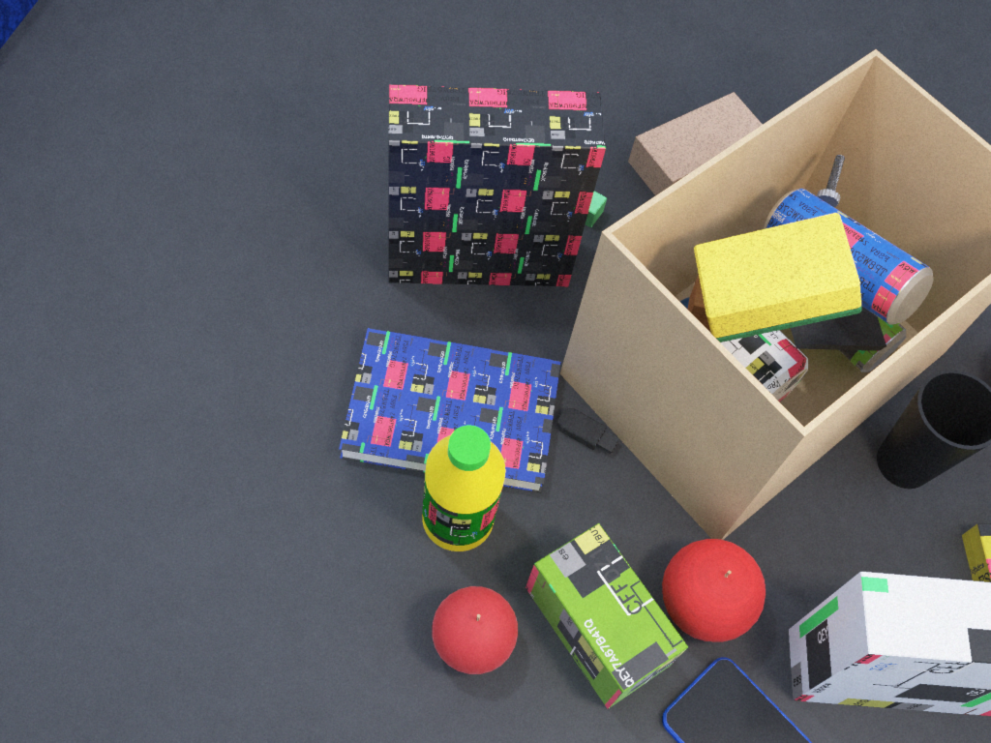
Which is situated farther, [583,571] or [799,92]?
[799,92]

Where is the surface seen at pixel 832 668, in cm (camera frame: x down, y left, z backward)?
(21.2, -24.0, -79.3)

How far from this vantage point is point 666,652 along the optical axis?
2.667ft

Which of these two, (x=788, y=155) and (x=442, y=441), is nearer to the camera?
(x=442, y=441)

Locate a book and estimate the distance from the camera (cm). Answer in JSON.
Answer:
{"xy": [445, 397], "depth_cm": 94.4}

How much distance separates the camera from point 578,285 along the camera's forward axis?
40.56 inches

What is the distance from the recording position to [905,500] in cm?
95.8

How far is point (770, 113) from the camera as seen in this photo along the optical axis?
3.763 feet

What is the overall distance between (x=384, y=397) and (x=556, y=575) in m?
0.218

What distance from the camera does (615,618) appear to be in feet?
2.694

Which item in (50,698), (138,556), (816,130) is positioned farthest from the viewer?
(816,130)

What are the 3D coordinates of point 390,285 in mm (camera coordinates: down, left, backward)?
(-78, 95, -1013)

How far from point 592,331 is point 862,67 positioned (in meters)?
0.303

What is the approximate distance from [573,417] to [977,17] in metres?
0.698

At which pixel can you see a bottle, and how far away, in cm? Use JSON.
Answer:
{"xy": [462, 489], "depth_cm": 80.3}

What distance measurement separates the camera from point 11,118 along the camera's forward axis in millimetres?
1063

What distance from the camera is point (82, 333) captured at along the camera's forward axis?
3.165 ft

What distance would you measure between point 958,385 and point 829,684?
269mm

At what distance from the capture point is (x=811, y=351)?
1.015 m
